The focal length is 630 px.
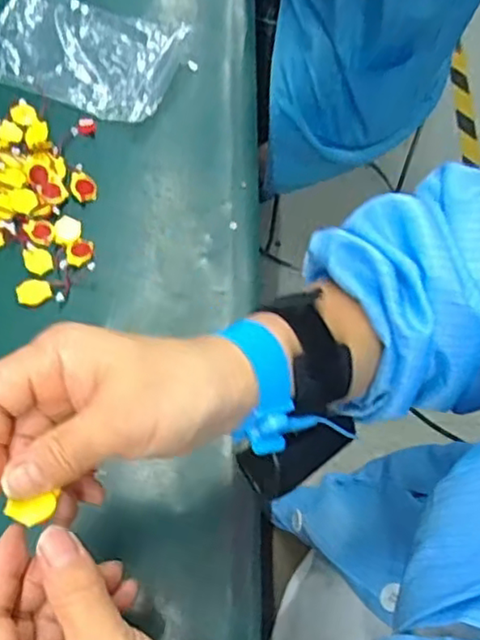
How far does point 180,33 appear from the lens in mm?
628

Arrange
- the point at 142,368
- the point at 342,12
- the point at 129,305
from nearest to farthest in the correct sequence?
1. the point at 142,368
2. the point at 129,305
3. the point at 342,12

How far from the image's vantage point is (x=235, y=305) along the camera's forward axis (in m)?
0.488

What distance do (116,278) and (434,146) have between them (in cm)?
133.0

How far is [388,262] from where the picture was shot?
0.328 m

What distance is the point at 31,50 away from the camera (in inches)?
25.03

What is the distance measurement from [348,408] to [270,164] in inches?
33.34

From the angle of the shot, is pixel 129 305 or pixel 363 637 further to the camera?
pixel 129 305

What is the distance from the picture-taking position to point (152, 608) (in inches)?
14.44

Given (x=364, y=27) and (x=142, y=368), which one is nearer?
(x=142, y=368)

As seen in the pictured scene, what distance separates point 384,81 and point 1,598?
97.2 centimetres

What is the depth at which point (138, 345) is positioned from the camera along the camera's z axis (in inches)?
11.12

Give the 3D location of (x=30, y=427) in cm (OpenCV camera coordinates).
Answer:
(-9.7, 5.1, 28.1)

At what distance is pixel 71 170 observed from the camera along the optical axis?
1.810 feet

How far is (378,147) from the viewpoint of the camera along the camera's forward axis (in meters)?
1.144

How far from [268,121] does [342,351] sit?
0.826 meters

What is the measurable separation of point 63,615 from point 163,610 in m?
0.152

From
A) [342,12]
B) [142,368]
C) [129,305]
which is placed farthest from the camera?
[342,12]

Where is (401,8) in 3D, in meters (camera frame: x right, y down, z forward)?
(0.209, -0.388, 0.964)

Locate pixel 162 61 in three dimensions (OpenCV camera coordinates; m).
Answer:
(-0.070, -0.212, 0.613)

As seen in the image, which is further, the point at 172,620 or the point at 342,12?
the point at 342,12

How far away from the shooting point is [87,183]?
1.785 ft

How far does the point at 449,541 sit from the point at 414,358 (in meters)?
0.091
